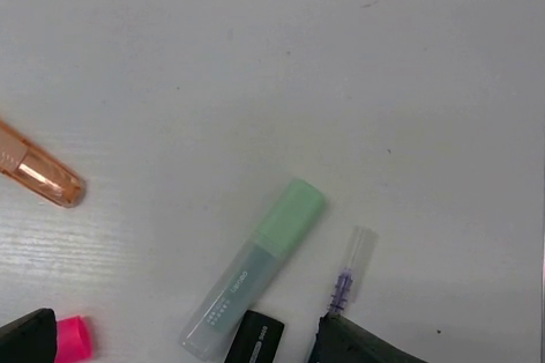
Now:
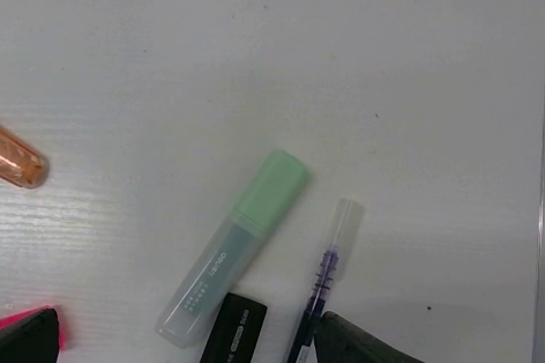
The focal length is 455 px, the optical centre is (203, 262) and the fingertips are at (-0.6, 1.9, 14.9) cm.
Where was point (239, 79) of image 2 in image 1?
[262, 114]
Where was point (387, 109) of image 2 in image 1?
[398, 145]
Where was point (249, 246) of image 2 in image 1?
[269, 267]
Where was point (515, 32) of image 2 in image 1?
[517, 84]
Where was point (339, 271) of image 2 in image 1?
[352, 294]
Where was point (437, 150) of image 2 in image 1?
[444, 185]
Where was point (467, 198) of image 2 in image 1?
[473, 230]
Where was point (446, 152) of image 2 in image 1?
[453, 187]
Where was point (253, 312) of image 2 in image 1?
[271, 329]
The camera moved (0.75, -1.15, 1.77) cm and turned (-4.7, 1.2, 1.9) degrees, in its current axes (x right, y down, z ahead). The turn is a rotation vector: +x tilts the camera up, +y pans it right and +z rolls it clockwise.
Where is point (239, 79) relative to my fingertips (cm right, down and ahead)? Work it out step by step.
In image 1: (262, 114)
Lens distortion: small
Without the rotation = (262, 114) rotated by (4.7, -1.2, -1.9) degrees = (248, 70)
Shift in x = 248 − 239 = 9 px, too small to triangulate
Depth by eye ≈ 25.0 cm
Right of the camera = (x − centre x) × depth ÷ focal length = (239 − 203) × 25.0 ÷ 455 = 2.0 cm
Down from the camera = (y − centre y) × depth ÷ focal length = (79 − 262) × 25.0 ÷ 455 = -10.1 cm
From the fingertips = (right, down, depth) − fingertips = (2.0, -10.1, 25.0) − (-0.6, 1.9, 14.9) = (2.6, -12.0, 10.1) cm
Would closing now pinch that exact spot? no
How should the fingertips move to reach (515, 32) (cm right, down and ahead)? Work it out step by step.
In image 1: (517, 84)
Lens distortion: small
Without the rotation = (517, 84) rotated by (4.7, -1.2, -1.9) degrees = (508, 32)
Shift in x = 508 − 515 = -7 px, too small to triangulate
Depth by eye ≈ 25.1 cm
Right of the camera ≈ 17.5 cm
Down from the camera ≈ -12.9 cm
From the fingertips = (right, down, depth) − fingertips = (17.5, -12.9, 25.1) − (-0.6, 1.9, 14.9) = (18.1, -14.8, 10.2) cm
Would closing now pinch that exact spot? no
